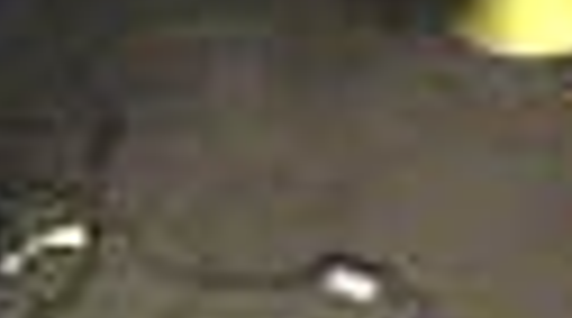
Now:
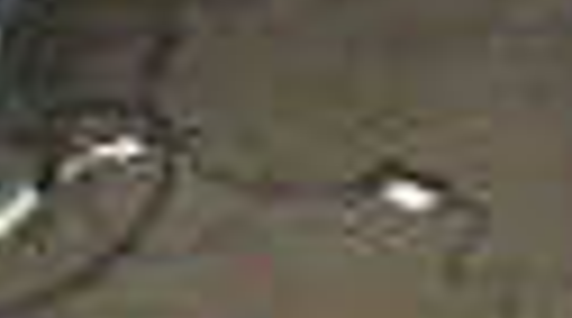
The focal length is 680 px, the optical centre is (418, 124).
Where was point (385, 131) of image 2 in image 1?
[324, 219]
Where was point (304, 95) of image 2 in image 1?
[243, 184]
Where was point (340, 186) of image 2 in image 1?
[282, 276]
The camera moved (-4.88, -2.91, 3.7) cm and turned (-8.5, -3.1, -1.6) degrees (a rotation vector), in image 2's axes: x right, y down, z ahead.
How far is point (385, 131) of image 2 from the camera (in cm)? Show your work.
In image 1: (324, 219)
Lens distortion: small
Without the rotation = (324, 219) rotated by (8.5, 3.1, 1.6) degrees = (361, 115)
Parallax in x = 361 - 385 = -24 px
Pixels from centre = 361 - 418 = -57 px
Depth = (focal length * move right - pixels from centre * move ahead) / parallax = (680 * (-4.88) - (-57) * 3.7) / (-24) = (-3318.4 - (-210.9)) / (-24) = -3107.5 / (-24) = 129.5 cm
